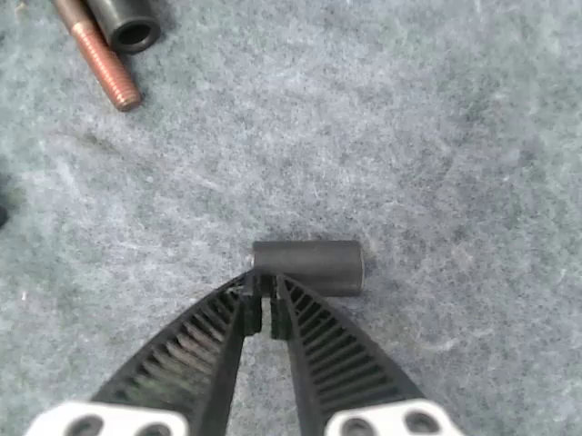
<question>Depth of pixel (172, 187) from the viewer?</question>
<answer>About 14.2 cm.</answer>
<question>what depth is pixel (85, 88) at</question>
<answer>About 14.5 cm.</answer>
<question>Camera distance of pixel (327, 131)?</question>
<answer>About 14.8 cm.</answer>
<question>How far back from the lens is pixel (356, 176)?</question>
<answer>About 14.7 cm.</answer>
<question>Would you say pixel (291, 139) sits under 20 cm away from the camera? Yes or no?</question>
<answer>Yes.</answer>
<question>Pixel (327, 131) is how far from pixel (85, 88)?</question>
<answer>About 8.7 cm.</answer>
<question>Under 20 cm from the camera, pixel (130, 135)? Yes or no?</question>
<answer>Yes.</answer>
